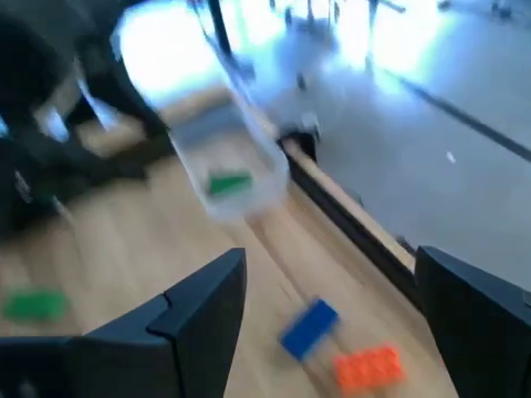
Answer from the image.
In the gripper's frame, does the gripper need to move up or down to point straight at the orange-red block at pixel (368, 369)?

down

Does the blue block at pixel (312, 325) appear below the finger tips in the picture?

yes

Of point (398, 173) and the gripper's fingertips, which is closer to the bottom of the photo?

the gripper's fingertips

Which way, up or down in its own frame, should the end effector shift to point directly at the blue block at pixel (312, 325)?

down

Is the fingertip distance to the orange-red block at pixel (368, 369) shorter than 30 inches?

yes

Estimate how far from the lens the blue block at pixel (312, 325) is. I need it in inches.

~15.1 inches

